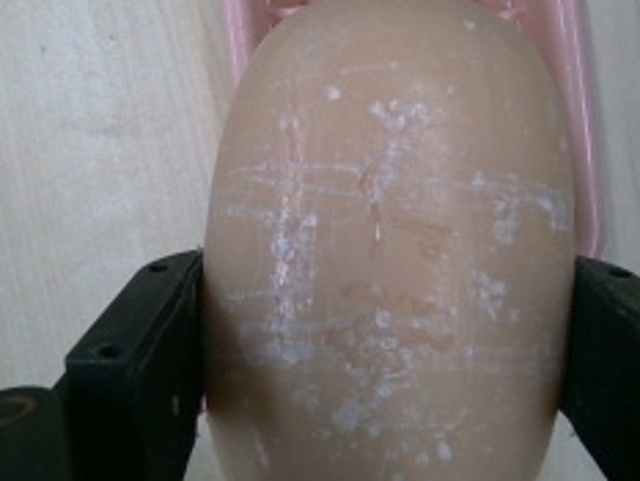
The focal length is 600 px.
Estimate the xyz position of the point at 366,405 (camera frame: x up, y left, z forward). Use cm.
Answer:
(-2.1, -0.6, 7.5)

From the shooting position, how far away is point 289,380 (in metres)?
0.077

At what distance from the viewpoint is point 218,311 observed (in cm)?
8.2

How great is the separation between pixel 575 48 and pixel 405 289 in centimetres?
9.9

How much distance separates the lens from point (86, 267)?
0.599 ft

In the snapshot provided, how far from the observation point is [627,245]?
17.4 cm

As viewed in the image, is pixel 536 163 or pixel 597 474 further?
pixel 597 474

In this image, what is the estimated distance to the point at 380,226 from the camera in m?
0.073

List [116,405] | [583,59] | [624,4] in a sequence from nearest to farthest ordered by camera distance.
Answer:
[116,405] → [583,59] → [624,4]

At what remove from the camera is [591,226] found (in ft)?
0.457

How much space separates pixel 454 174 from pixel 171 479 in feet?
0.174

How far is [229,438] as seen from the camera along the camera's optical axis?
85 mm

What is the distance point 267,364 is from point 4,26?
0.160 metres

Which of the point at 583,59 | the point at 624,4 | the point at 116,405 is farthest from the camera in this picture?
the point at 624,4

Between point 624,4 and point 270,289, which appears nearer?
point 270,289

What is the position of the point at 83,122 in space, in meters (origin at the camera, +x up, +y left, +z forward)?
(0.036, 0.072, 0.182)

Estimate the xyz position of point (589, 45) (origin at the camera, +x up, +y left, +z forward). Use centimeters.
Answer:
(5.7, -7.8, 17.3)

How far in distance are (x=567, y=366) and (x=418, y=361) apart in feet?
0.093

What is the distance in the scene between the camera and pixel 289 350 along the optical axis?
77 mm

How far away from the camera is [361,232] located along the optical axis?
0.074m

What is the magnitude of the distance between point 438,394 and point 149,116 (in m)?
0.137

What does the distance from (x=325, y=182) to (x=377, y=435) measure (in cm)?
3.3

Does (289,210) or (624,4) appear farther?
(624,4)
